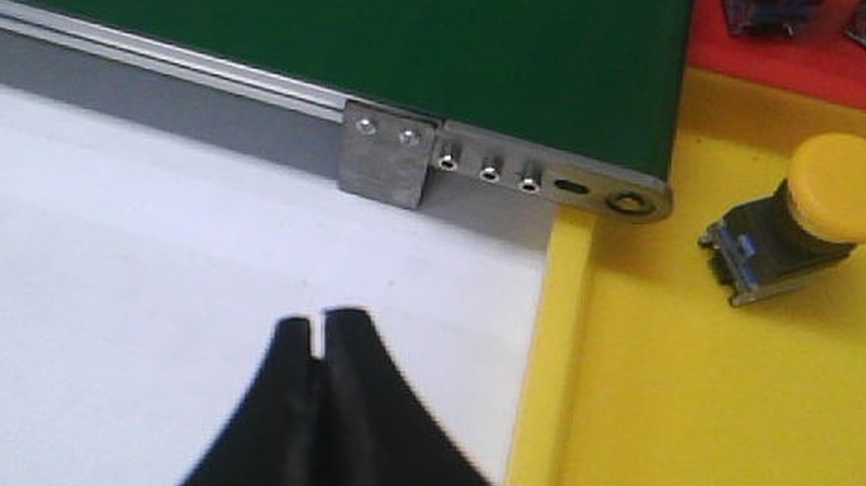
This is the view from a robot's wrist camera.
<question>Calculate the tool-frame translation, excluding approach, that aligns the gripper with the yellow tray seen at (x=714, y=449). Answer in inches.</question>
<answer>Right: 5.4 inches, then down: 5.8 inches</answer>
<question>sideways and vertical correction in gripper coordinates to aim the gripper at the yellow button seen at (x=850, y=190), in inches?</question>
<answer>Right: 6.5 inches, then down: 1.9 inches</answer>
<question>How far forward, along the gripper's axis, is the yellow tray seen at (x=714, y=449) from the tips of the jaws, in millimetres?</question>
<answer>170 millimetres</answer>
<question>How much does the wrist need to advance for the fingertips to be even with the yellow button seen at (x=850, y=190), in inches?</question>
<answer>6.7 inches</answer>
